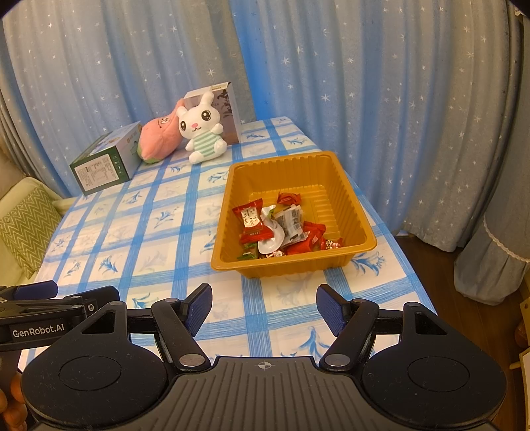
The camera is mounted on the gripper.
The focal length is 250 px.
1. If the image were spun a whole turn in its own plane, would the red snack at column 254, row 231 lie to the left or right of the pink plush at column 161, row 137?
right
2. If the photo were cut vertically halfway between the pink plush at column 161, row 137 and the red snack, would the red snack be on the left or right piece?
right
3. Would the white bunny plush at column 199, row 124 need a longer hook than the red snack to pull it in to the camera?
yes
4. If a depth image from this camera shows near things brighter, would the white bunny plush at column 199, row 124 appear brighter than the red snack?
no
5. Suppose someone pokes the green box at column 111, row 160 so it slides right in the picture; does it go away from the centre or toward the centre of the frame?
toward the centre
